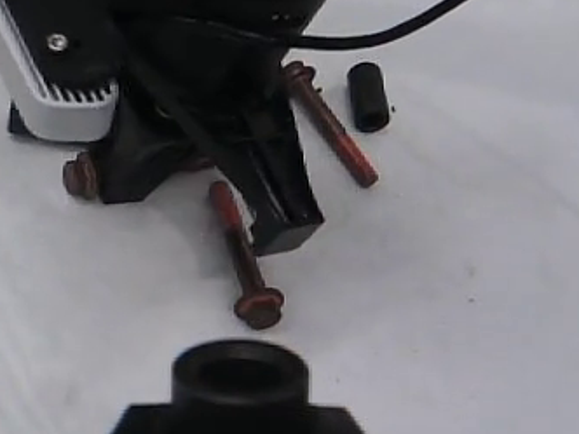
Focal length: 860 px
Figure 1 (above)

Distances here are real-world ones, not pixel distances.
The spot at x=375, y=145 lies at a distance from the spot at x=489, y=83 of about 9.7 cm.
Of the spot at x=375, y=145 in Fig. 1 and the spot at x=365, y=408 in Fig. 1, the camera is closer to the spot at x=365, y=408 in Fig. 1.
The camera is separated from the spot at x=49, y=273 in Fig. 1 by 33.1 cm.
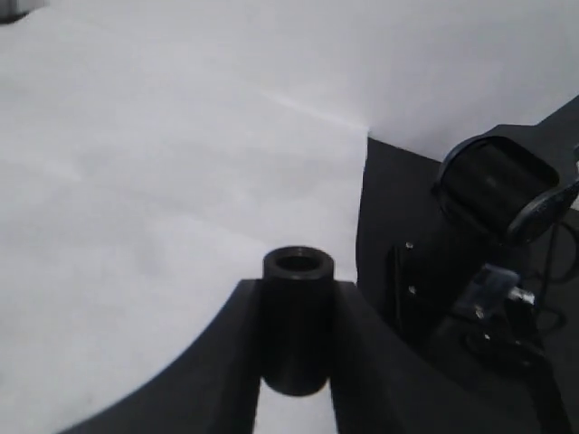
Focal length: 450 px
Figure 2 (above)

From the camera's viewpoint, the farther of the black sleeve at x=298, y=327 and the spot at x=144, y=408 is the black sleeve at x=298, y=327.
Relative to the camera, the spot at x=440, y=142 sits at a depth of 72.2 cm.
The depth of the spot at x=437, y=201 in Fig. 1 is 42.0 cm.
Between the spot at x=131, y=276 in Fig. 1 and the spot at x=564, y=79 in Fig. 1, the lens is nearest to the spot at x=131, y=276 in Fig. 1.
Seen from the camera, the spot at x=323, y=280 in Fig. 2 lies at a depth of 10.5 cm.
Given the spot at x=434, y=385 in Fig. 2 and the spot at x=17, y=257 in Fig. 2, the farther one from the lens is the spot at x=17, y=257 in Fig. 2.
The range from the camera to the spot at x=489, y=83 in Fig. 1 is 49.0 cm.
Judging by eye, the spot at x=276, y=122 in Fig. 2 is 70.7 cm from the camera.
